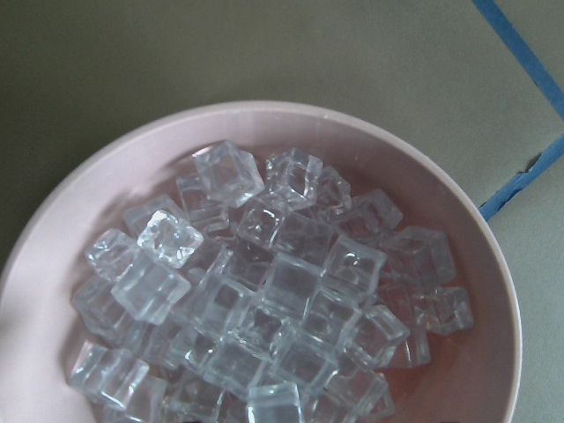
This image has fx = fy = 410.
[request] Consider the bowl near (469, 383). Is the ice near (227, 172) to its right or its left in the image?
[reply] left
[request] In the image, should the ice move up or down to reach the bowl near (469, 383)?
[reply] down
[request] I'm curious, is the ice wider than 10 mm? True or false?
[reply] true
